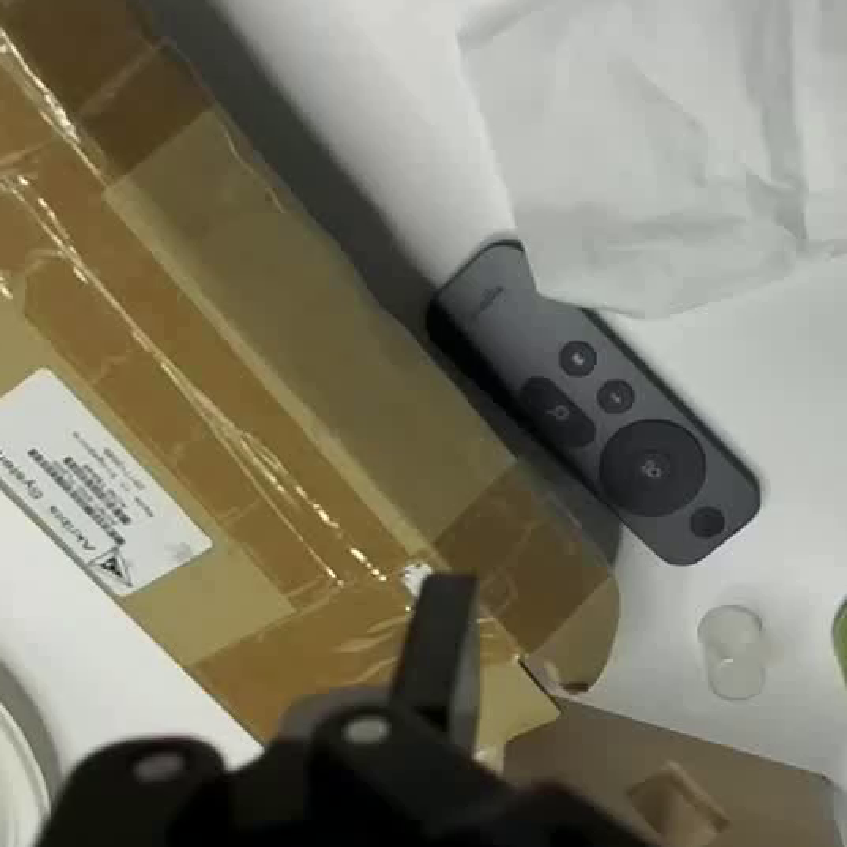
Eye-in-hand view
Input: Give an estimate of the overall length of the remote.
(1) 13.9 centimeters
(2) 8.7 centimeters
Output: (1)
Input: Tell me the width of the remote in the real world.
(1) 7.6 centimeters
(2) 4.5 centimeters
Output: (2)
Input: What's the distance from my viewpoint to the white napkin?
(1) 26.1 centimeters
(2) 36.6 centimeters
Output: (2)
